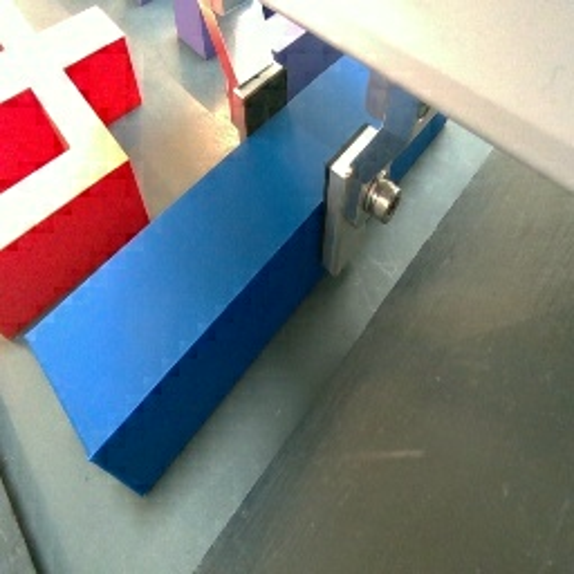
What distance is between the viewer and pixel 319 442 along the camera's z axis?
4.04 inches

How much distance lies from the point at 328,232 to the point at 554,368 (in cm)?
6.8

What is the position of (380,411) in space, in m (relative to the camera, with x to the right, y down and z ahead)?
(0.027, 0.026, 0.096)

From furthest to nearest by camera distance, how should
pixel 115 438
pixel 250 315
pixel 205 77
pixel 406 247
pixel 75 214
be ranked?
pixel 205 77 > pixel 406 247 > pixel 75 214 > pixel 250 315 > pixel 115 438

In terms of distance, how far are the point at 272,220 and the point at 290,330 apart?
4.0cm

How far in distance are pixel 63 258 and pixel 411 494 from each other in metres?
0.138

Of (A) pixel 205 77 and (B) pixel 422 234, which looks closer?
(B) pixel 422 234

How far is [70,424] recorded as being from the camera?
12.5 cm

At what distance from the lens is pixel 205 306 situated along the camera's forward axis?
0.101 metres

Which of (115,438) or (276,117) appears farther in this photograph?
(276,117)

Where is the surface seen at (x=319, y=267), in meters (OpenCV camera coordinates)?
(0.015, -0.005, 0.136)

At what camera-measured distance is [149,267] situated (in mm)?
107

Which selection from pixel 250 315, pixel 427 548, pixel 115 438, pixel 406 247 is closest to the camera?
pixel 427 548

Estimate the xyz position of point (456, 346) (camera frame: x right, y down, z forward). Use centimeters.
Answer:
(4.8, 1.2, 9.5)

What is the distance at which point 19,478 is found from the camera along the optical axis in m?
0.117

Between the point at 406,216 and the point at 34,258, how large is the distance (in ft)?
0.515

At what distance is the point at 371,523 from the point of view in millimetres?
75

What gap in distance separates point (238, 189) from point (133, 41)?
0.542 feet

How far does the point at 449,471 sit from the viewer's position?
7.2 centimetres

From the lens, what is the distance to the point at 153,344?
96 millimetres

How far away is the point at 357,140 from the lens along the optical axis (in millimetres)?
111

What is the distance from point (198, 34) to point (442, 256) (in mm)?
173

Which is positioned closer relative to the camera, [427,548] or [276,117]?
[427,548]
